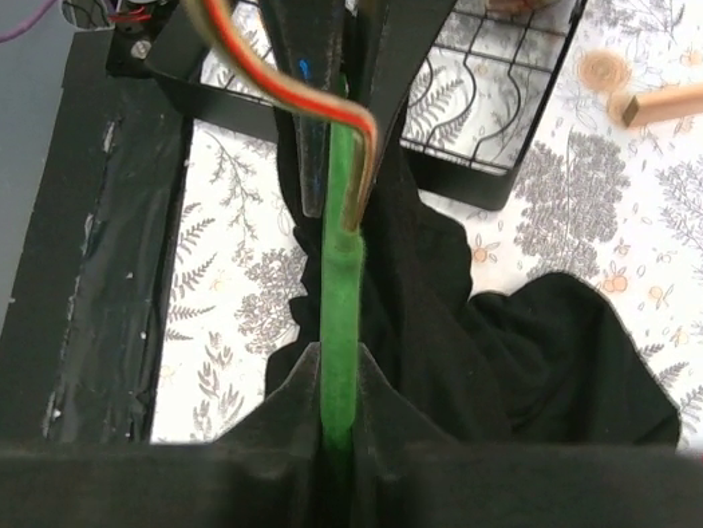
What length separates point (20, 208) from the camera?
1.435 ft

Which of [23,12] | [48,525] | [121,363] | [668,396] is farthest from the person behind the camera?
[23,12]

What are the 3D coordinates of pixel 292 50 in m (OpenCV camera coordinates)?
(-0.013, -0.048, 0.120)

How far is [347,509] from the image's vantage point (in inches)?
3.51

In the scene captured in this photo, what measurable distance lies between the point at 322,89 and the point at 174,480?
10.7 centimetres

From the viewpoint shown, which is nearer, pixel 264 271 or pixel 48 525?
pixel 48 525

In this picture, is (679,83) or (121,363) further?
(679,83)

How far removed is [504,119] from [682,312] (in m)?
0.189

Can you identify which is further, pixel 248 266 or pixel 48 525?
pixel 248 266

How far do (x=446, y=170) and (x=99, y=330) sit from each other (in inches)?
10.98

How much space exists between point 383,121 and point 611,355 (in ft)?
0.823

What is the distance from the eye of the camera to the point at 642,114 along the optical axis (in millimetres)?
393

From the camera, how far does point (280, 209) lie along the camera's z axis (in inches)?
16.16

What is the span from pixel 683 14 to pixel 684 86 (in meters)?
0.093

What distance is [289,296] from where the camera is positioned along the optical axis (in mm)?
384

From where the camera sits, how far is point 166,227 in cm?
41.7

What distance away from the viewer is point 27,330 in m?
0.396

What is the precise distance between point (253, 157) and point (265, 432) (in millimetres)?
371

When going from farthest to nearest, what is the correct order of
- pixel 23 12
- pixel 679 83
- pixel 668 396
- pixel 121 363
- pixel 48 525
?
pixel 23 12 → pixel 679 83 → pixel 121 363 → pixel 668 396 → pixel 48 525

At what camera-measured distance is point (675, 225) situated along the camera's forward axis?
0.374 meters

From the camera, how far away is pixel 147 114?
460 millimetres

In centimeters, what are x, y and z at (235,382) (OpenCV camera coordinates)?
(-8.2, 8.3, 36.5)

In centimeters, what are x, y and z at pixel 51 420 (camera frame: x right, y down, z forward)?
(-21.7, 11.3, 36.9)
